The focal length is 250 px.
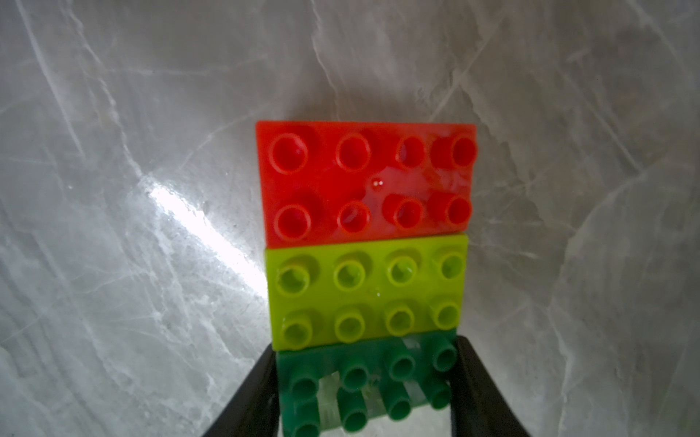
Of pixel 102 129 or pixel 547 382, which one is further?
pixel 547 382

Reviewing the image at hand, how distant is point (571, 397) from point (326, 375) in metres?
0.17

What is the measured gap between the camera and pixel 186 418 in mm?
127

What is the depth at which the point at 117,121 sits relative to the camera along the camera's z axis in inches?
3.72

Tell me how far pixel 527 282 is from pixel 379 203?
0.356ft

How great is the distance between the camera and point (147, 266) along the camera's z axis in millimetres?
108

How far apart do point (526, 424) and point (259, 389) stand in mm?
174

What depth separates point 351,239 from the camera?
7.1 centimetres

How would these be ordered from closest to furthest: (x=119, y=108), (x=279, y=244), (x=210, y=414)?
(x=279, y=244)
(x=119, y=108)
(x=210, y=414)

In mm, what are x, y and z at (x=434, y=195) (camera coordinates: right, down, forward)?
(26, -6, 73)

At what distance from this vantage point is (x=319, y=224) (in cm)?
6.8

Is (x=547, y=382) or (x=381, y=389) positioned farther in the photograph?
(x=547, y=382)

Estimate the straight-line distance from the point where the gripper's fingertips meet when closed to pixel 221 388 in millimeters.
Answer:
78

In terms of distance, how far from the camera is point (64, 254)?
0.10m

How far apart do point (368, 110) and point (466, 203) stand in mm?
54

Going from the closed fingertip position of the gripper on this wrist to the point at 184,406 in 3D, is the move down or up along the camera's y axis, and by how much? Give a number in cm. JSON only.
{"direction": "down", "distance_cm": 3.9}

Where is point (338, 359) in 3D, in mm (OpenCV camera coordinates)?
(-3, 42, 77)

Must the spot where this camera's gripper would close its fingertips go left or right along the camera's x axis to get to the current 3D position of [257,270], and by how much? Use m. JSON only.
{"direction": "left", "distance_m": 0.042}

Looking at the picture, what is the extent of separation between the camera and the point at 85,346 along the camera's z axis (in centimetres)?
11.3

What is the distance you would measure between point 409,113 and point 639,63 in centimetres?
10.6

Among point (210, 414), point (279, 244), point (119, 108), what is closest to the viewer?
point (279, 244)

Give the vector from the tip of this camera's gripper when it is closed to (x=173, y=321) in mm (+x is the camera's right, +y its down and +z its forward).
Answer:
(-82, -6, 19)

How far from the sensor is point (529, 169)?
0.376 ft

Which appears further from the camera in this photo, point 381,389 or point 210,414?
point 210,414

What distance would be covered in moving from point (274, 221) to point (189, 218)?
0.06 metres

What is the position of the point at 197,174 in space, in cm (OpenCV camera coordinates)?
(-6.2, -1.6, 10.1)

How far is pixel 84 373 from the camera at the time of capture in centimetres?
11.6
